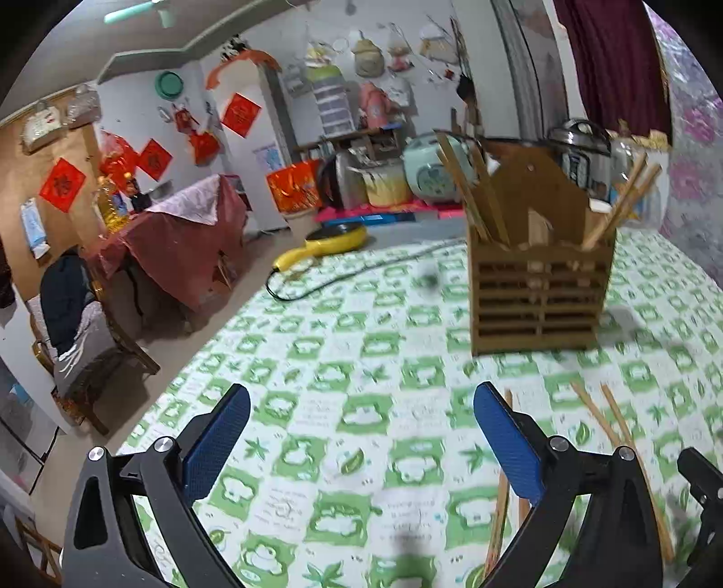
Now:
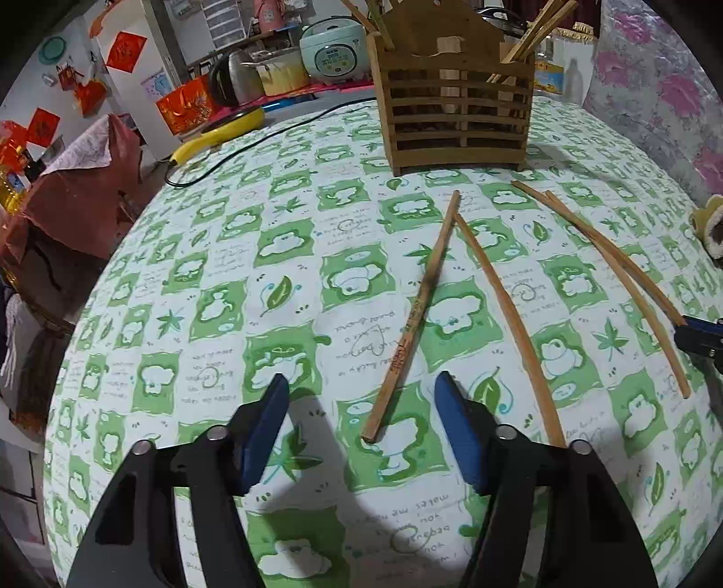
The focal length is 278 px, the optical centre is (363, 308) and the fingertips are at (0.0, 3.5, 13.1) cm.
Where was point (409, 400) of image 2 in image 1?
[422, 566]
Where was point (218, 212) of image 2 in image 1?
[312, 354]
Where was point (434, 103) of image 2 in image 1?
[517, 295]
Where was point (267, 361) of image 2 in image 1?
[331, 513]
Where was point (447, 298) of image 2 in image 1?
[479, 498]
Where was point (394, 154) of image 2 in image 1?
[475, 338]
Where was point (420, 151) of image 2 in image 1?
[498, 338]
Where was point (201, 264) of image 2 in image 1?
[291, 407]
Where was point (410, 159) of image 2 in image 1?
[489, 344]
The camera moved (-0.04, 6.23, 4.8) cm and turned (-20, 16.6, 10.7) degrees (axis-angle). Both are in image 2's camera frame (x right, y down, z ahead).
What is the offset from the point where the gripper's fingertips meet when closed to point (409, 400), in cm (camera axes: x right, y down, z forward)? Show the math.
In image 1: (422, 566)
Lens distortion: too large to triangulate
Depth ~ 11.9 cm
Right of the camera ~ 2.1 cm
Down from the camera ~ 4.1 cm
Offset = (right, down, depth) - fingertips = (2.1, 4.1, 11.9) - (0.0, 3.5, 13.1) = (2.1, 0.6, -1.2) cm
Would closing now pinch that exact spot? maybe
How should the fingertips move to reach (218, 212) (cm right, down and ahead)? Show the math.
In image 1: (312, 354)
Lens distortion: too large to triangulate
Depth ~ 24.6 cm
Right of the camera ~ -14.9 cm
Down from the camera ~ -9.9 cm
Offset = (right, down, depth) - fingertips = (-14.9, -9.9, 24.6) - (0.0, 3.5, 13.1) = (-14.9, -13.4, 11.5) cm
Would closing now pinch that exact spot? no
